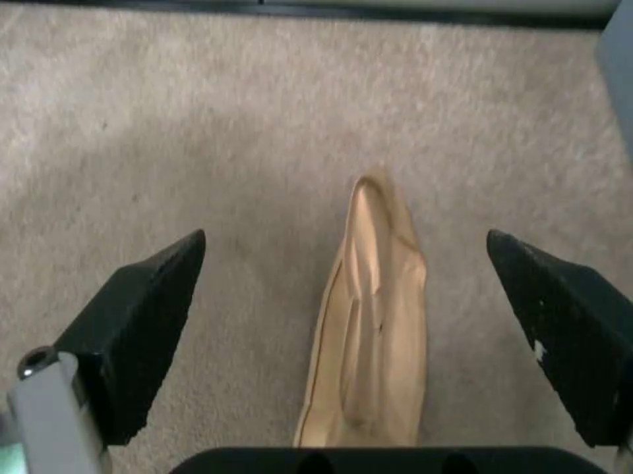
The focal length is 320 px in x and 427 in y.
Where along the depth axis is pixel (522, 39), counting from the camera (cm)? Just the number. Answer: 38.4
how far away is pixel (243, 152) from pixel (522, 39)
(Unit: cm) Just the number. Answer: 34.7
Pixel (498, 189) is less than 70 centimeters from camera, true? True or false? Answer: true
